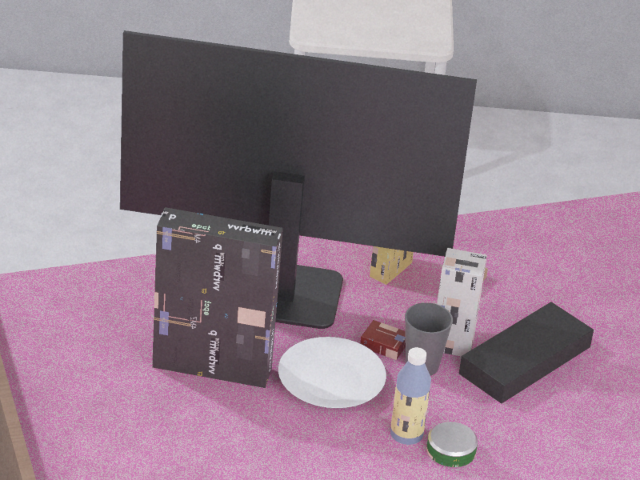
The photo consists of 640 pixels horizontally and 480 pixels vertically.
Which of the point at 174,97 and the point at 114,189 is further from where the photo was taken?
the point at 114,189

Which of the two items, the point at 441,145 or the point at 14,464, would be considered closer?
the point at 14,464

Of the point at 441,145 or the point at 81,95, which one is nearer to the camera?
the point at 441,145

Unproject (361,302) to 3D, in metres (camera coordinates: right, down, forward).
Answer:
(0.077, 0.117, 3.813)

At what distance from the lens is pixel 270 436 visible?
3505 mm

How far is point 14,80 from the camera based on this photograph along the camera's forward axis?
6.028 metres

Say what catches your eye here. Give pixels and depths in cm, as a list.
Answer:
- can (452, 444): 347.1 cm

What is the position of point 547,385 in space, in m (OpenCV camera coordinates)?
(0.407, 0.260, 3.665)

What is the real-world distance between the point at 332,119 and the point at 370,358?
0.437 meters

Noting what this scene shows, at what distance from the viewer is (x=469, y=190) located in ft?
18.886

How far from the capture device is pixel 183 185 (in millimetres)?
3692

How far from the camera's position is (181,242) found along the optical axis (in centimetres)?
344.5

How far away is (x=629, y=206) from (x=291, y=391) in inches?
36.72

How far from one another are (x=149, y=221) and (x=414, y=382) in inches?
86.79

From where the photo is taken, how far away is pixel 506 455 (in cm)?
351.0

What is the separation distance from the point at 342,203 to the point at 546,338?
443mm

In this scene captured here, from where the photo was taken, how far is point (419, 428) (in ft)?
11.480

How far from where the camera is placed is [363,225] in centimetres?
368.8
